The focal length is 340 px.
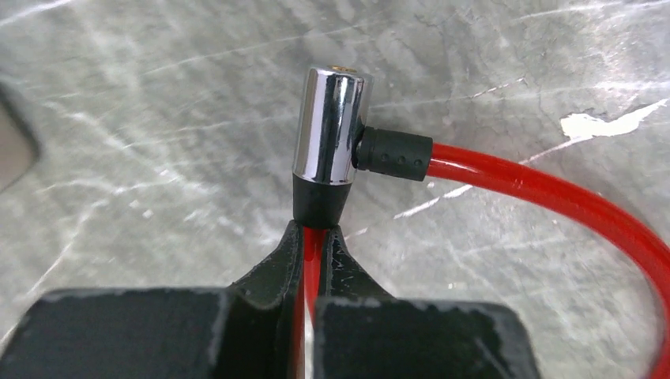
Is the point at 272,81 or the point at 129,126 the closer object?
the point at 272,81

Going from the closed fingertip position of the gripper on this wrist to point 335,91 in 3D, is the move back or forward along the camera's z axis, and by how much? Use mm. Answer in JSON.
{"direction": "back", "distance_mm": 38}

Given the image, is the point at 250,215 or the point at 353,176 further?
the point at 250,215

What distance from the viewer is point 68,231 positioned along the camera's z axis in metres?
0.247

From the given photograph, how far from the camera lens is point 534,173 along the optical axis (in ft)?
0.424

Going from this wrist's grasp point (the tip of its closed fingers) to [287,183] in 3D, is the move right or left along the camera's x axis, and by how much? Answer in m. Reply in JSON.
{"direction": "left", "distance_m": 0.019}

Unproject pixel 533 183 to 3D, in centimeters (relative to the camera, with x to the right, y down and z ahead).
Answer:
(7.6, -0.3, 12.8)

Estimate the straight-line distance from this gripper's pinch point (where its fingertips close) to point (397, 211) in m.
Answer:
0.048

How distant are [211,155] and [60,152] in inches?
4.47

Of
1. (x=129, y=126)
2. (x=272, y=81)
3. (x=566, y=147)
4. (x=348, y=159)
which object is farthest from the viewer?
(x=129, y=126)

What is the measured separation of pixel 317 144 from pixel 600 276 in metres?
0.152

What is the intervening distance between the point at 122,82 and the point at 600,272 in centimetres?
26.7

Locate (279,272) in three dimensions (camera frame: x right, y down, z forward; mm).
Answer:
(-14, 21, 90)

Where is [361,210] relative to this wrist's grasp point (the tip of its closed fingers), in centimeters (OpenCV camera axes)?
(2.1, -0.8, 3.2)

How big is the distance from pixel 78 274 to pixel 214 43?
8.57 inches

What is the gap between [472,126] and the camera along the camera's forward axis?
152 millimetres

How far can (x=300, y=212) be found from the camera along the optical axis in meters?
0.133

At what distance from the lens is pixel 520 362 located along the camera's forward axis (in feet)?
0.101

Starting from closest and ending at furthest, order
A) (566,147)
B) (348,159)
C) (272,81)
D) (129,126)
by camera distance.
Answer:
(348,159), (566,147), (272,81), (129,126)

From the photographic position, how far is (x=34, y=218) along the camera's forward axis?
0.824 ft

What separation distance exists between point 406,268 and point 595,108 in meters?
0.113

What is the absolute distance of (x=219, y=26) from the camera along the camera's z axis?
164 mm

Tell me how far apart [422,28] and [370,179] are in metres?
0.072

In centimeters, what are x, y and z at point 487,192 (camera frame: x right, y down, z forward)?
(7.2, 0.0, 16.1)

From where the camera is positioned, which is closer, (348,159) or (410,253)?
(348,159)

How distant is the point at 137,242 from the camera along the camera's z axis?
0.762ft

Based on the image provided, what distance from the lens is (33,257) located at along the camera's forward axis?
0.880 ft
